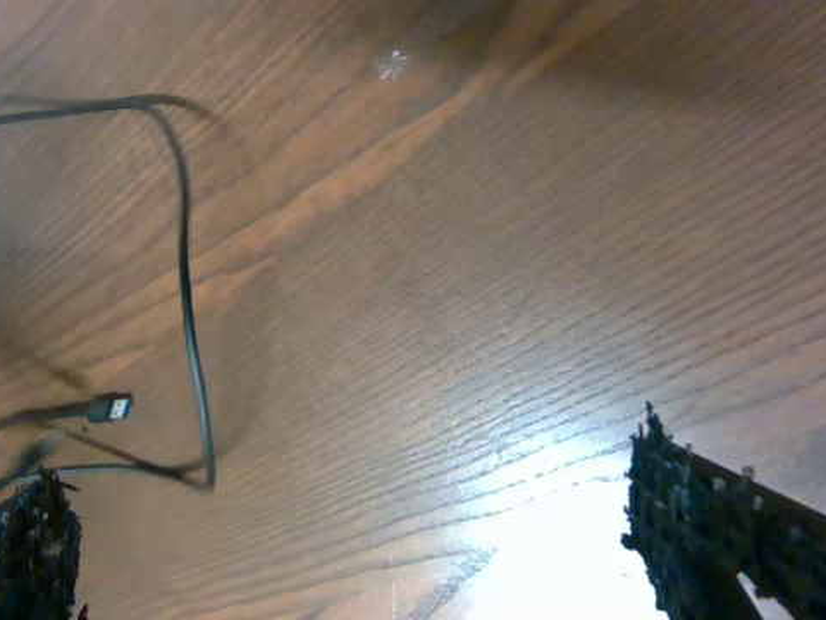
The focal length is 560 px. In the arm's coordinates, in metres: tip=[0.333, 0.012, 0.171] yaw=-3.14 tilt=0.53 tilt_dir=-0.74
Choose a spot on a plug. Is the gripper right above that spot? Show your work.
Plug: pixel (109, 410)
Spot straight below the gripper: (488, 355)
Error right in the image ≈ -0.238 m
Error up in the image ≈ -0.054 m
Image right, in the arm's axes = (cos(yaw), sin(yaw)) = (cos(-3.14), sin(-3.14)) = (-1.000, -0.002)
Image up, in the arm's axes = (-sin(yaw), cos(yaw)) = (0.002, -1.000)
Move = error right * image right + error up * image up = -0.238 * (-1.000, -0.002) + (-0.054) * (0.002, -1.000) = (0.238, 0.054) m
Target = tip + move = (0.333, 0.012) + (0.238, 0.054) = (0.571, 0.066) m
Length of the move = sqrt(0.238^2 + 0.054^2) = 0.244 m
Lined up (within 0.02 m)? 0.244 >= 0.02, so no
